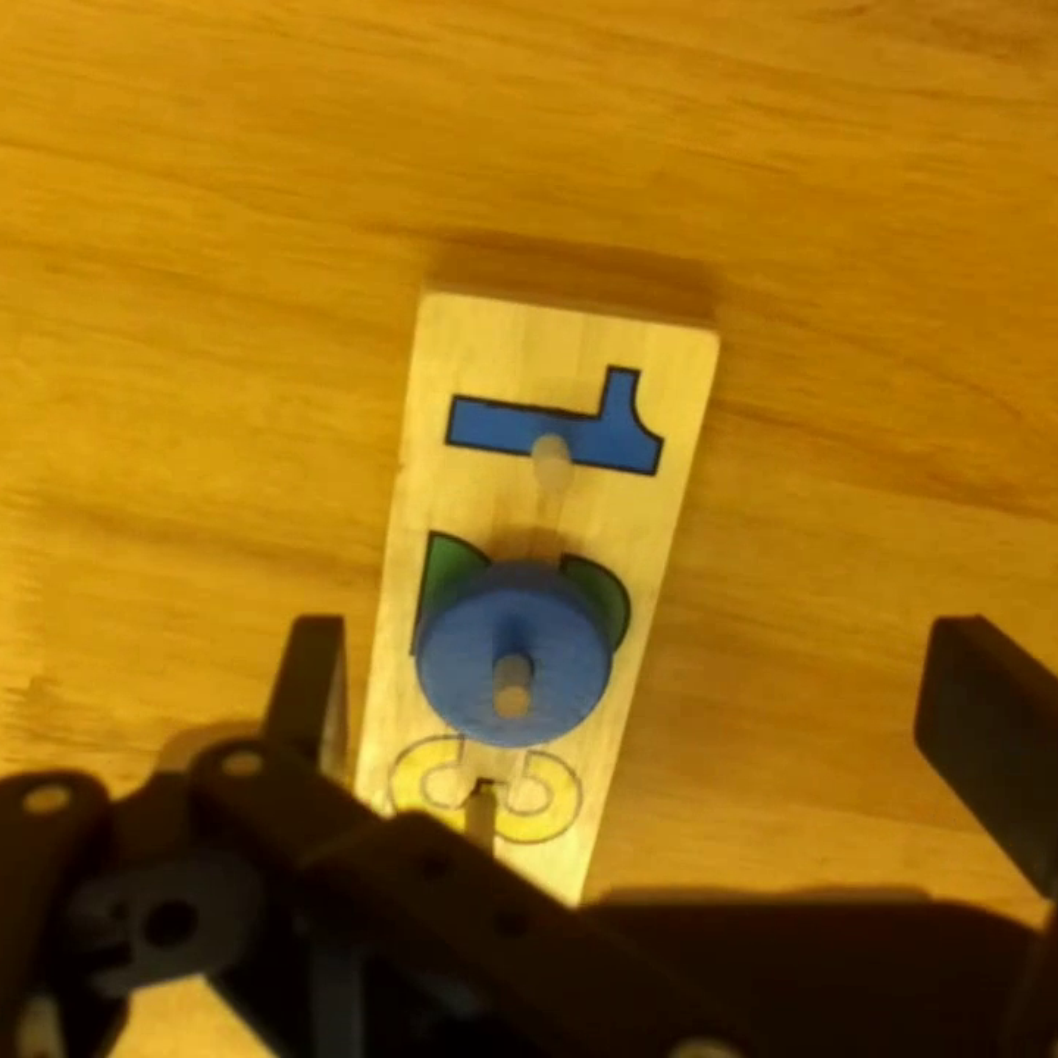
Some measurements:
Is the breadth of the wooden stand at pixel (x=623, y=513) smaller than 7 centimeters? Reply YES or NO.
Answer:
YES
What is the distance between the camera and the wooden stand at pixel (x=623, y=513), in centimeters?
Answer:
Roughly 20.2 centimeters
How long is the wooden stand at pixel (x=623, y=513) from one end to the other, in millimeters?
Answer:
Roughly 108 millimeters
